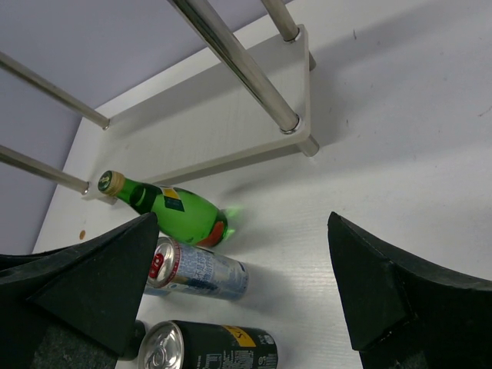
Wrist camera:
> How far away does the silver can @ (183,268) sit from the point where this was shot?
306 millimeters
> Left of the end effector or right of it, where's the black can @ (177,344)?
left
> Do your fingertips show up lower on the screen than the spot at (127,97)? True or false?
true
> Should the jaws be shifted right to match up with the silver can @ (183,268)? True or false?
false
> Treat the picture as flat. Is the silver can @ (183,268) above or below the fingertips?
below
